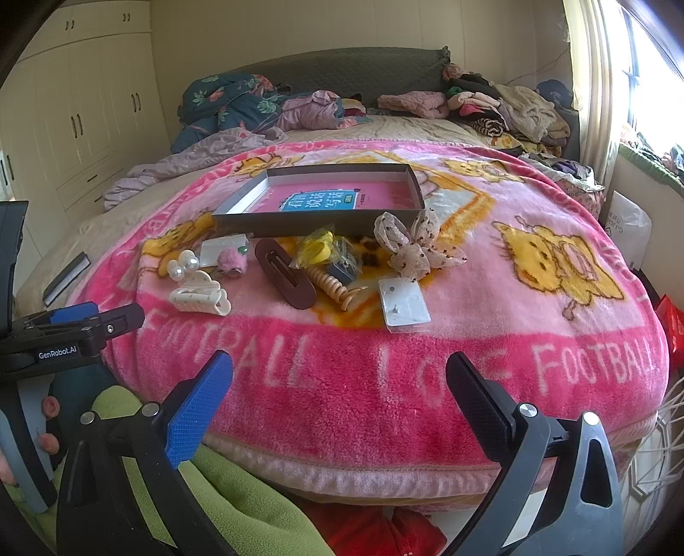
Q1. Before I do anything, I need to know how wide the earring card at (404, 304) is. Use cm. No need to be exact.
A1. 4 cm

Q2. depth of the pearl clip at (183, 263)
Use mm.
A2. 296 mm

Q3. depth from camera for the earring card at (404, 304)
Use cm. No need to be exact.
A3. 24 cm

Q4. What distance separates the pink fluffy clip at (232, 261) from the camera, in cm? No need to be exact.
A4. 28 cm

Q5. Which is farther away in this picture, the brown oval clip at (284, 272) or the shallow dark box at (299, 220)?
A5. the shallow dark box

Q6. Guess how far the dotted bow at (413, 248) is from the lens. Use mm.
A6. 256 mm

